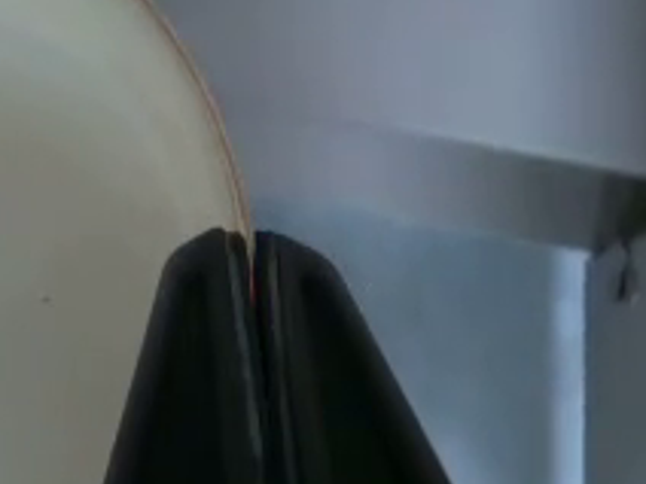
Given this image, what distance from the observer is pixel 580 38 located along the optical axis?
51.6cm

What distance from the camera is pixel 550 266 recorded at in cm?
83.9

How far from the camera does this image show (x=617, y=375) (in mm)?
662

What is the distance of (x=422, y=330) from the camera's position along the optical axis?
86.7 cm

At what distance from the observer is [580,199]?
76.5 centimetres

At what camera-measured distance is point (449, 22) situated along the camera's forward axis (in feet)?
1.709

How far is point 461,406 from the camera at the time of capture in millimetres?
865

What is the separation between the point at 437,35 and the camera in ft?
1.707

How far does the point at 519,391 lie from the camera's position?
0.860 m
